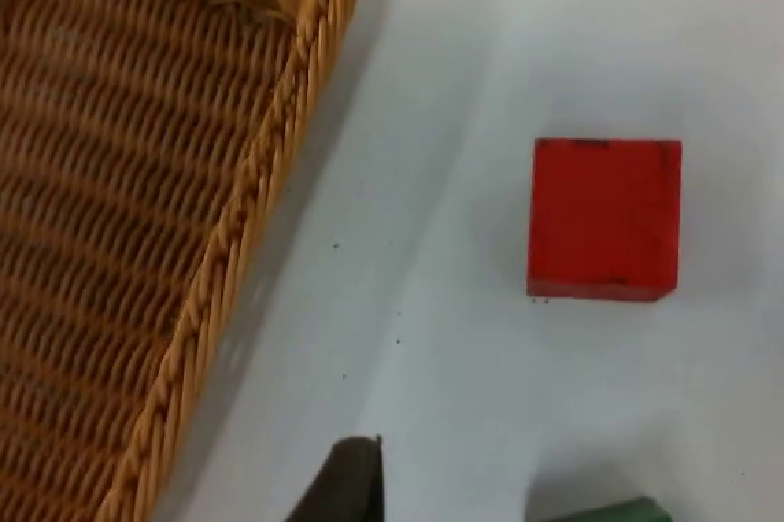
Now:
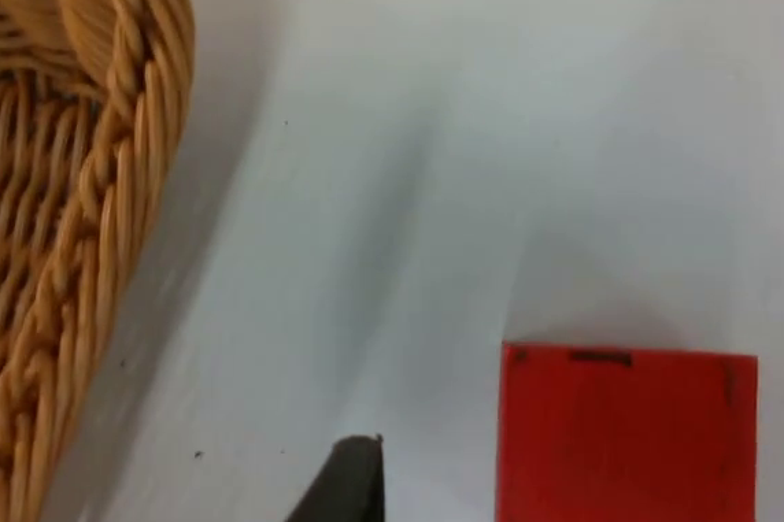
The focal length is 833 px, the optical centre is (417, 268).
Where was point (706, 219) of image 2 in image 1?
[666, 97]
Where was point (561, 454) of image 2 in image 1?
[566, 197]
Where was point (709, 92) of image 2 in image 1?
[669, 18]
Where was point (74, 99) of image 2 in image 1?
[264, 22]
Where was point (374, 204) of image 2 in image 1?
[452, 89]
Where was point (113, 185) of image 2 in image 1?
[315, 42]
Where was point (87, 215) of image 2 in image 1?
[300, 57]
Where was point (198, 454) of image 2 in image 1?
[336, 245]
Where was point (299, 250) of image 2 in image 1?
[403, 118]
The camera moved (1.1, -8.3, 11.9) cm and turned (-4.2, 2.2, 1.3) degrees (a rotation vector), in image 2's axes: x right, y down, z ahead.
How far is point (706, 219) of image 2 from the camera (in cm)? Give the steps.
Same point in image 1: (666, 97)
Lens distortion: small
Corrected for the turn = (666, 97) rotated by (4.2, -2.2, -1.3) degrees = (631, 29)
Shift in y = 29 - 219 = -190 px
Pixels from centre = 29 - 268 = -239 px
Depth = (focal length * move down - pixels from centre * move ahead) / shift = (833 * (-8.3) - (-239) * 11.9) / (-190) = (-6913.9 - (-2844.1)) / (-190) = -4069.8 / (-190) = 21.4 cm
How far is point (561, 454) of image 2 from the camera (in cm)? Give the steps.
Same point in image 1: (566, 197)
Lens distortion: small
Corrected for the turn = (566, 197) rotated by (4.2, -2.2, -1.3) degrees = (532, 133)
Shift in y = 133 - 454 = -321 px
Pixels from centre = 133 - 268 = -135 px
Depth = (focal length * move down - pixels from centre * move ahead) / shift = (833 * (-8.3) - (-135) * 11.9) / (-321) = (-6913.9 - (-1606.5)) / (-321) = -5307.4 / (-321) = 16.5 cm
